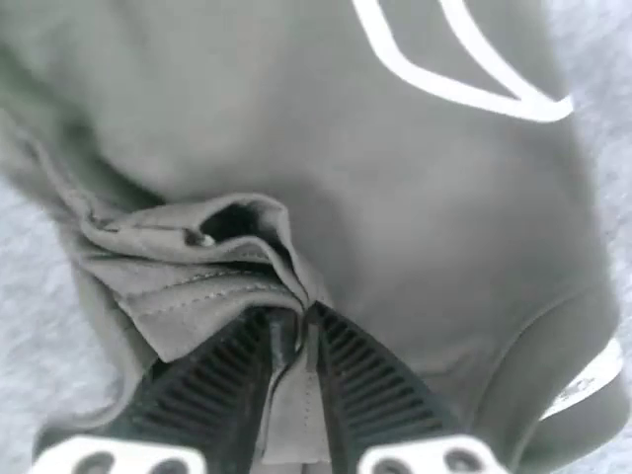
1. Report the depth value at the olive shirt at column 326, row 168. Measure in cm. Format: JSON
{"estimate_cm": 13.4}
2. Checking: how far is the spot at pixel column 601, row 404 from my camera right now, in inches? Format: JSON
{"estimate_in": 5.5}
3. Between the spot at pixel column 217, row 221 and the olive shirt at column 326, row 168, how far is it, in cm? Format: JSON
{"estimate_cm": 3.6}
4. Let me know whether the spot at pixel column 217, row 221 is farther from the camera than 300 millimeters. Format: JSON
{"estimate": false}
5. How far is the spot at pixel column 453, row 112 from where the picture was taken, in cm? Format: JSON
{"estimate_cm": 13.0}
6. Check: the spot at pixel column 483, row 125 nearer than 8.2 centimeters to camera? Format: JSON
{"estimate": false}
